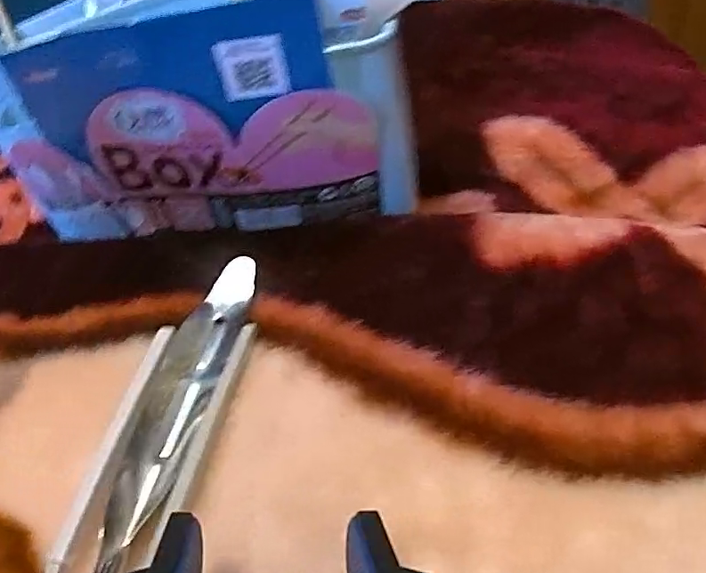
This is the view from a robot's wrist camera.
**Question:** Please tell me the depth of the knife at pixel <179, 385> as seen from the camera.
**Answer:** 6.6 inches

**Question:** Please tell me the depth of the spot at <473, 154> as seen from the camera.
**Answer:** 10.3 inches

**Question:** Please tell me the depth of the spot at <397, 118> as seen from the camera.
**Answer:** 8.0 inches

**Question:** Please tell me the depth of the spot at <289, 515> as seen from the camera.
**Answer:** 5.3 inches

